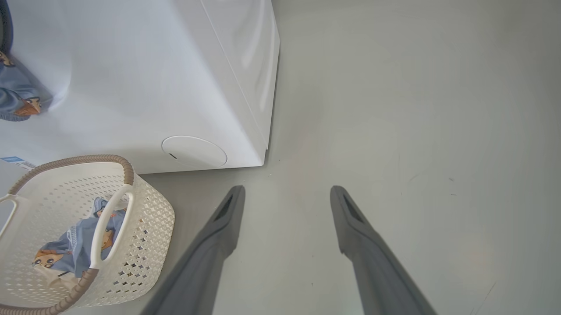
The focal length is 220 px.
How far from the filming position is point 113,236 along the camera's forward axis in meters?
0.36

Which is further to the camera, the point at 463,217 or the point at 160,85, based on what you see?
the point at 463,217

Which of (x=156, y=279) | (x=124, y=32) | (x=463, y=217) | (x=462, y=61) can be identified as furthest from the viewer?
(x=462, y=61)

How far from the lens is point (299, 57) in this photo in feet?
1.81

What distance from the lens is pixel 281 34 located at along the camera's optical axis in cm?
62.2

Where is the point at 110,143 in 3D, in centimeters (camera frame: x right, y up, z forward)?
(-28.1, 2.1, 34.9)

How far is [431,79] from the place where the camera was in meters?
0.42

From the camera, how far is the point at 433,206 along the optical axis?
1.021 feet

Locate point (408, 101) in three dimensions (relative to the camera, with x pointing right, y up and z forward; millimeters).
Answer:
(244, 104, 409)

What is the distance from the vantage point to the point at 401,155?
0.36m

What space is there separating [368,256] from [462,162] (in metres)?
0.37

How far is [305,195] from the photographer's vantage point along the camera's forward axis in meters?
0.36

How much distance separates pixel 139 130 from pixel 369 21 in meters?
0.59

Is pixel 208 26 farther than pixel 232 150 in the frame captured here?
No

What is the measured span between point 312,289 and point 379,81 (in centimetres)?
40.8

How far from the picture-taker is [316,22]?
0.61 meters

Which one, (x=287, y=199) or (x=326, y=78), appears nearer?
(x=287, y=199)

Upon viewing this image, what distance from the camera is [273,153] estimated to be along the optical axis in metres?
0.42

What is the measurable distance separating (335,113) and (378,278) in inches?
15.79

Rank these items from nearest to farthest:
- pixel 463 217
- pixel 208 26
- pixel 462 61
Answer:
pixel 208 26, pixel 463 217, pixel 462 61

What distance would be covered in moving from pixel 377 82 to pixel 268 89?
22.8cm

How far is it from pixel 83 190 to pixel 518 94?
82.7 cm

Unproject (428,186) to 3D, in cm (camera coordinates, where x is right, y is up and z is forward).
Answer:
(22.5, -4.6, 32.6)
